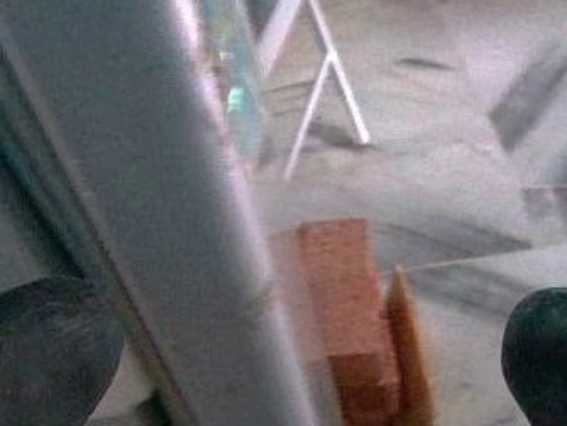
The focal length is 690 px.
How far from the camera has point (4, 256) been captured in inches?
4.32

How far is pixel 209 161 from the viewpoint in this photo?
0.359ft

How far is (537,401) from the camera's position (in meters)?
0.093

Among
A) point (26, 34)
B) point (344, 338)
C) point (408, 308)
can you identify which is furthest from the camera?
point (408, 308)

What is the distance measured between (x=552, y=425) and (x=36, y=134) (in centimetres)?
8.3

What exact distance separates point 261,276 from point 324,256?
0.696 meters

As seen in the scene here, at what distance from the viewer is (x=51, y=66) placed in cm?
9.4

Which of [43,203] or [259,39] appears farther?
[259,39]

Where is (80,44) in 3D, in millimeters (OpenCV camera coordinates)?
(-27, -22, 92)

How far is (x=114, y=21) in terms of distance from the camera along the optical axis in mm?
92

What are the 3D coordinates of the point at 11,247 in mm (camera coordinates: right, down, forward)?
(-44, 6, 109)

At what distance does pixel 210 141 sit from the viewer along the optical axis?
0.108m

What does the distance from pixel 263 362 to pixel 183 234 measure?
4.3 centimetres

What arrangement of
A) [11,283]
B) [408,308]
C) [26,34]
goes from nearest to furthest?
[26,34] < [11,283] < [408,308]

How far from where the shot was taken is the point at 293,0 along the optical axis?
923 mm

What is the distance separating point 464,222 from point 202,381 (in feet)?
3.252

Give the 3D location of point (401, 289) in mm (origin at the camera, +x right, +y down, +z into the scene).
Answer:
(156, 104, 913)

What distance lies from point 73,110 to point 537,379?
0.245ft

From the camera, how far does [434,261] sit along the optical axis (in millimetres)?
1040

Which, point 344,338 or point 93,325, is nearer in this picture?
point 93,325

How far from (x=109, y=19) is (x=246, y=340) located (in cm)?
7.2

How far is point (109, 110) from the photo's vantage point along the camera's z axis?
99mm

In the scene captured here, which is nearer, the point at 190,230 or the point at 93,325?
the point at 93,325
